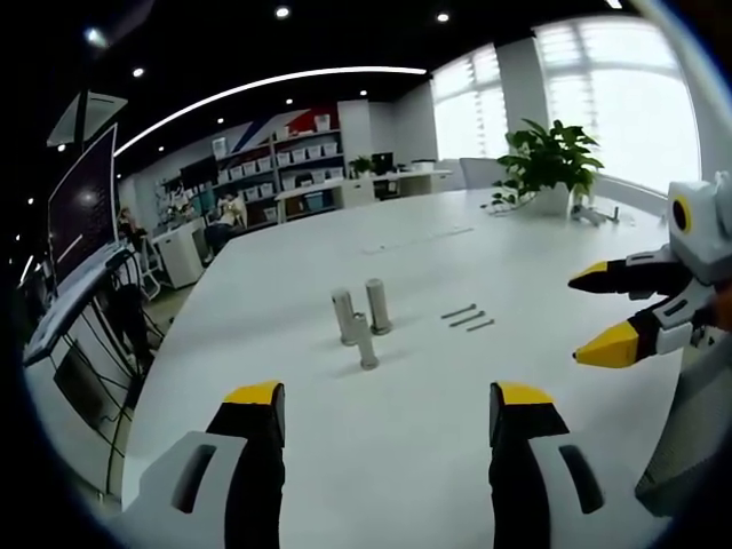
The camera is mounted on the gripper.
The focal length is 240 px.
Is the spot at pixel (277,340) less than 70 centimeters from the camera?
Yes.

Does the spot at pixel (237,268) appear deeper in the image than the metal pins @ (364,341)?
Yes.

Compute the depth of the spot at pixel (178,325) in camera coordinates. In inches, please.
Maybe 13.4 inches.

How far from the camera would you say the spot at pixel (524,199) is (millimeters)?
The camera is 723 millimeters from the spot at pixel (524,199).

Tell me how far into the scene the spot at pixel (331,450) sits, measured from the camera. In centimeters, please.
It's 15.8 centimeters away.

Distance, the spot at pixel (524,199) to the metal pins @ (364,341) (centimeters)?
They're about 80.4 centimeters apart.

